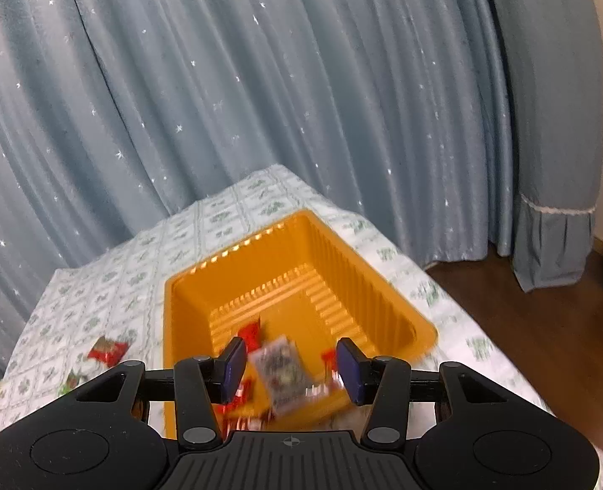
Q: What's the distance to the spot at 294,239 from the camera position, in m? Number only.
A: 0.414
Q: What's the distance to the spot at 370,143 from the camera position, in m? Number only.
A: 0.911
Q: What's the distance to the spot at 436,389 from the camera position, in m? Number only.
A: 0.079
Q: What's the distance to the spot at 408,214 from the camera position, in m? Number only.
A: 1.099
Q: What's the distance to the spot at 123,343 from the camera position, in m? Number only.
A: 0.397
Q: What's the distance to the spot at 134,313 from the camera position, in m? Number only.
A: 0.469
